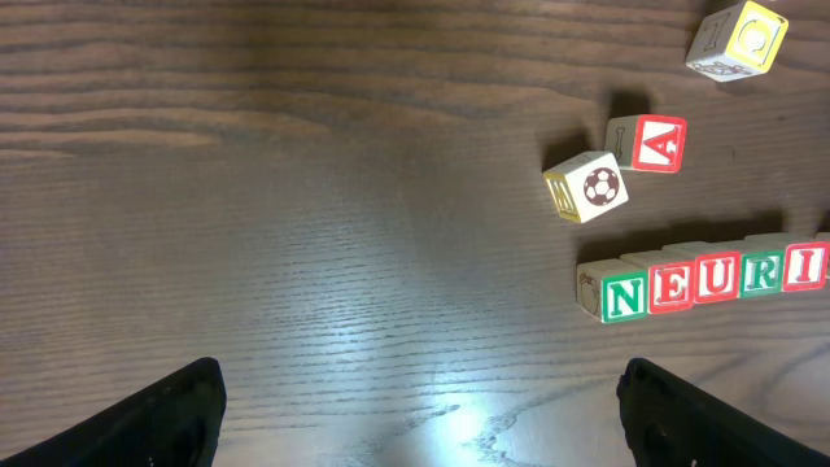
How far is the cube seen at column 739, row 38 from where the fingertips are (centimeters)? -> Around 26.1 centimeters, I'd say.
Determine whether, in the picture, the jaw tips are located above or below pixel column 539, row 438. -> The jaw tips appear above pixel column 539, row 438 in the picture.
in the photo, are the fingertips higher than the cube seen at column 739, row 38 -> No.
